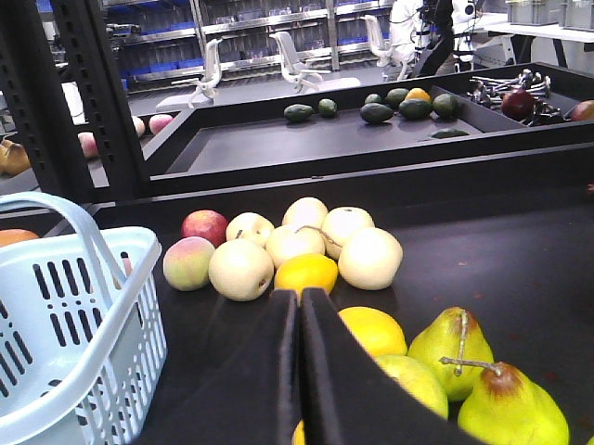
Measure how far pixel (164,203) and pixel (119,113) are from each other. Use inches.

7.1 inches

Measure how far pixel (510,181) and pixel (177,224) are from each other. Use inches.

23.3 inches

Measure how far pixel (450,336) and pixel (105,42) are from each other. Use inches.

28.9 inches

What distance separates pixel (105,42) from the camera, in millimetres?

804 millimetres

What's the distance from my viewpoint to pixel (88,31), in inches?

29.7 inches

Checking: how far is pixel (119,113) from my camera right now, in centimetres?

82.6 centimetres

